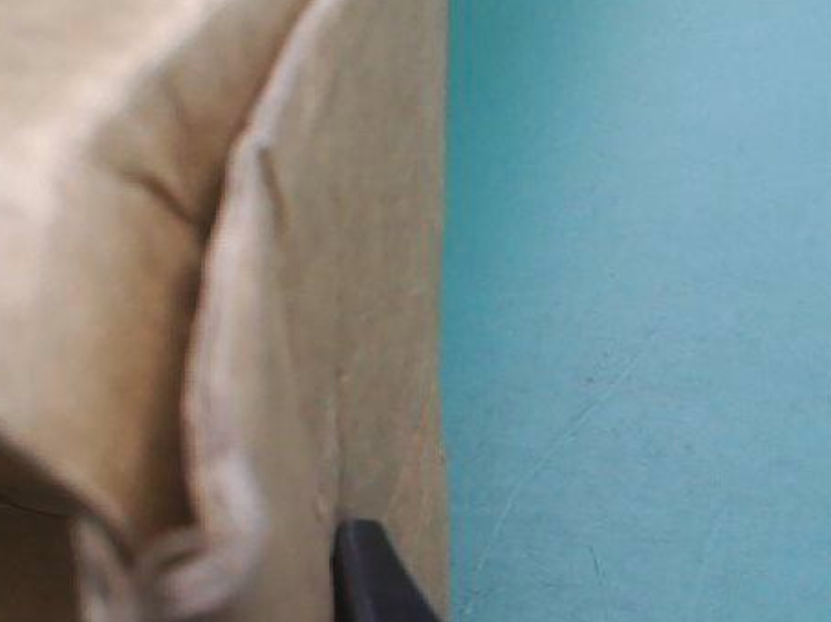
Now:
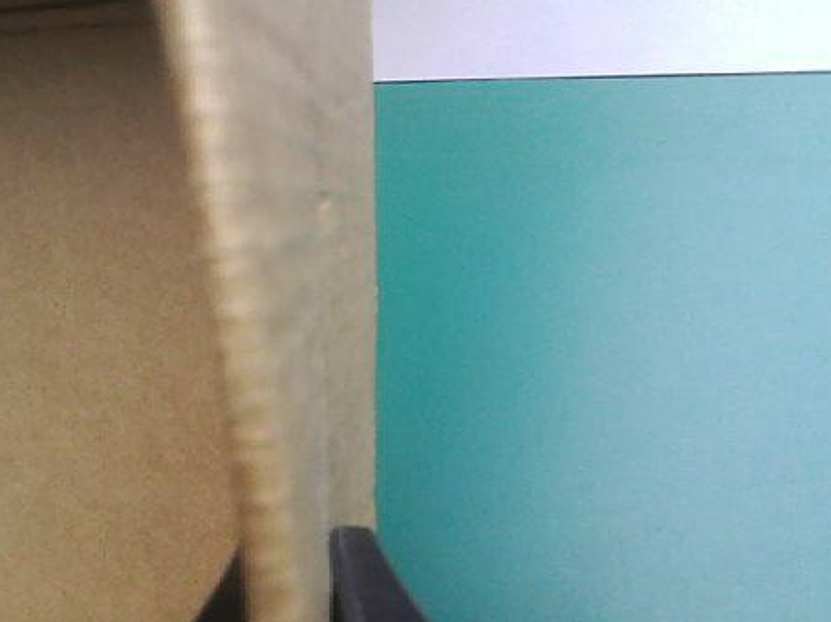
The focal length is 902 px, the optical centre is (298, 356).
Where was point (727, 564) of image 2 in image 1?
[699, 147]
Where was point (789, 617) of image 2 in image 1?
[769, 198]
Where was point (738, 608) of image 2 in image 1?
[707, 189]
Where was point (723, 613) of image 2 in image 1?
[689, 194]
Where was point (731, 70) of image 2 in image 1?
out of view
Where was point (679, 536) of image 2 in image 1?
[644, 121]
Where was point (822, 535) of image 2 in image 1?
[818, 120]
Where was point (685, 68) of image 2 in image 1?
out of view
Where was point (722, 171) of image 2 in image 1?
out of view
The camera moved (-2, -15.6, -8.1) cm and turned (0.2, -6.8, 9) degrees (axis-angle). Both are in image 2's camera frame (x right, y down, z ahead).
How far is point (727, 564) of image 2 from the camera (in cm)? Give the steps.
In image 1: (699, 147)
Lens distortion: small
Corrected for the turn = (699, 147) rotated by (-0.2, 6.8, -9) degrees = (793, 65)
Disparity in y = 65 - 564 = -499 px
Pixels from centre = 65 - 356 = -291 px
Depth = (focal length × move down - pixels from centre × move ahead) / disparity = (902 × (-15.6) - (-291) × (-8.1)) / (-499) = (-14071.2 - 2357.1) / (-499) = -16428.3 / (-499) = 32.9 cm
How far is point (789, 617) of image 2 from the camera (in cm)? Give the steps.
In image 1: (769, 198)
Lens distortion: small
Corrected for the turn = (769, 198) rotated by (-0.2, 6.8, -9) degrees = (880, 104)
Disparity in y = 104 - 617 = -513 px
Pixels from centre = 104 - 356 = -252 px
Depth = (focal length × move down - pixels from centre × move ahead) / disparity = (902 × (-15.6) - (-252) × (-8.1)) / (-513) = (-14071.2 - 2041.2) / (-513) = -16112.4 / (-513) = 31.4 cm
